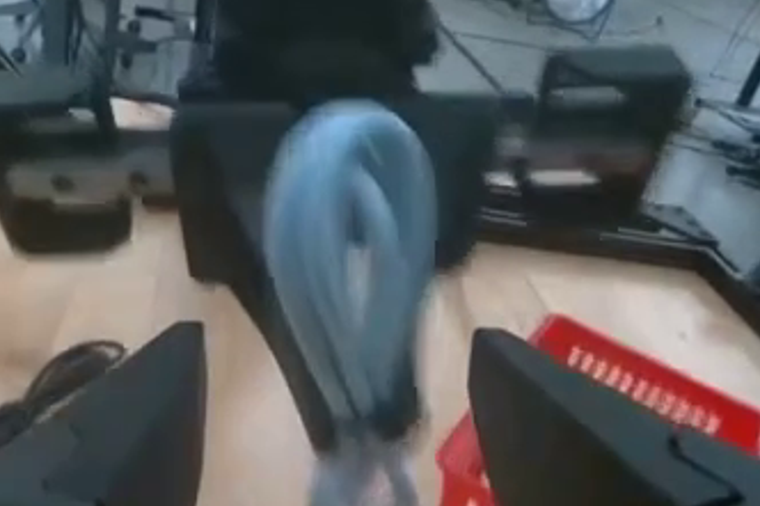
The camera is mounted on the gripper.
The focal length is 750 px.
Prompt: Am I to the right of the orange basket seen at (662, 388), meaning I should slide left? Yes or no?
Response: no

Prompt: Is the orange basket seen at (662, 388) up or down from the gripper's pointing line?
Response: down

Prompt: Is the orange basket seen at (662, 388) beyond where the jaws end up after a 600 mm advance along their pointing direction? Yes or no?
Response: no

